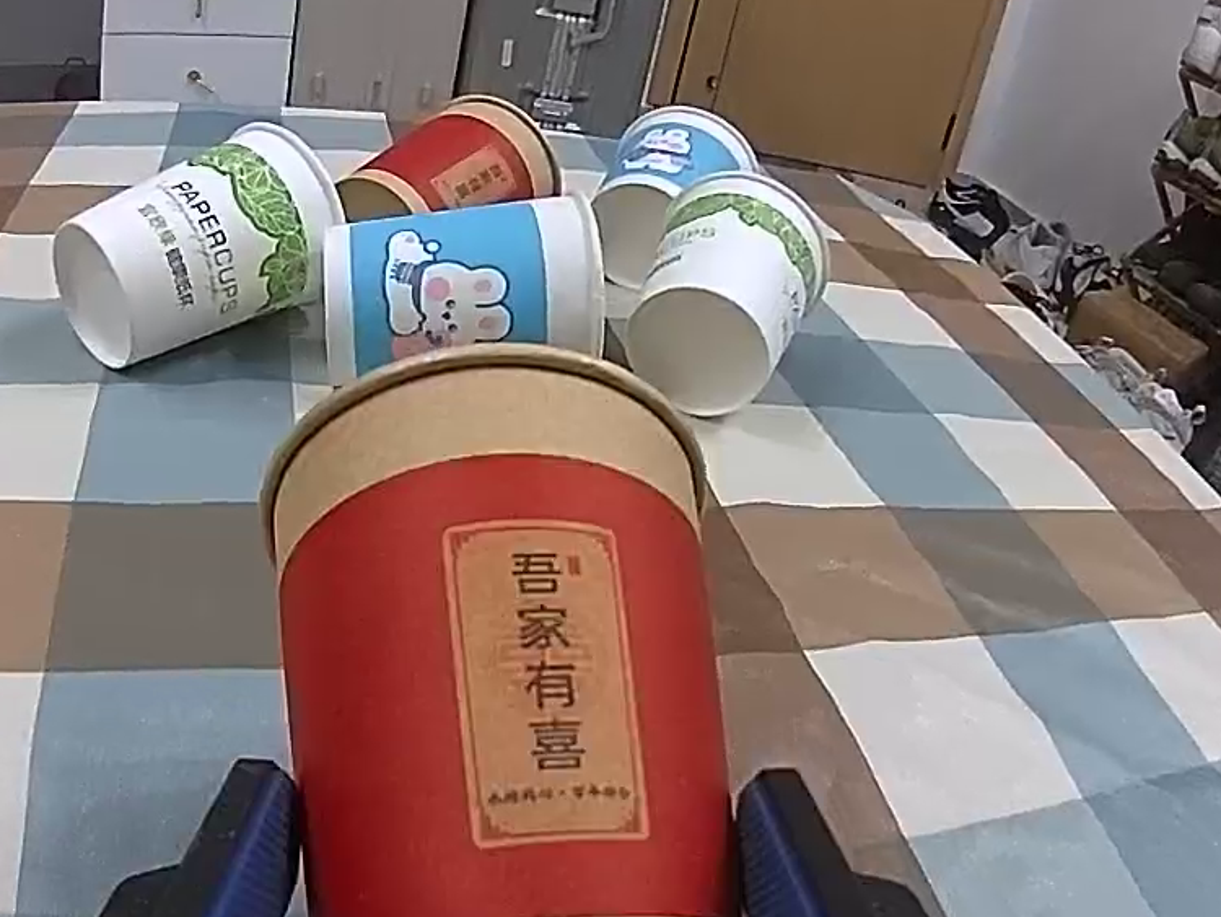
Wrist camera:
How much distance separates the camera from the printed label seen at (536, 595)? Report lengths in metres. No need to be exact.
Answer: 0.12 metres
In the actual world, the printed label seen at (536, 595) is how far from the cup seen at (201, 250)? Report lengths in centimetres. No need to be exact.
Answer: 25 centimetres
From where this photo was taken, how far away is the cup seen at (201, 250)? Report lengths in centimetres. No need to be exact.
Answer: 31 centimetres
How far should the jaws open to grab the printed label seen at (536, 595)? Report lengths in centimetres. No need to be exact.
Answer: 2 centimetres
